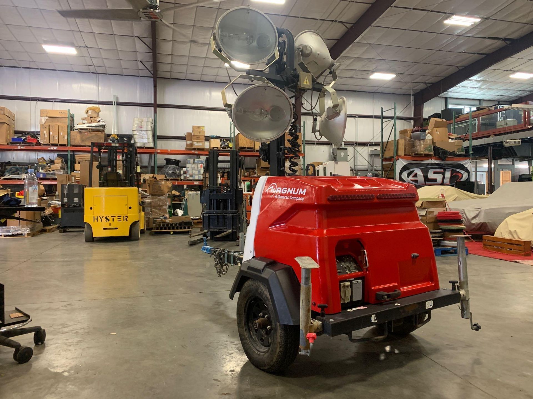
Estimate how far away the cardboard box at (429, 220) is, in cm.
686.7
